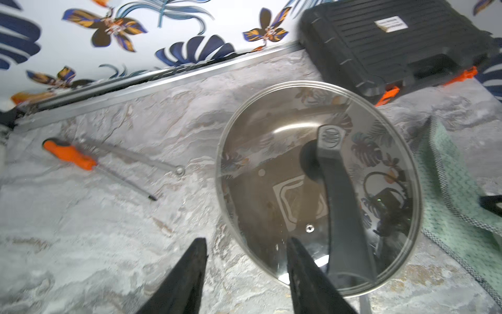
### Compute the offset of the black handle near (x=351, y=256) from the fingertips (where they meet when closed) in the camera frame, x right, y down, z forward, in cm.
(9.1, 3.8, 5.8)

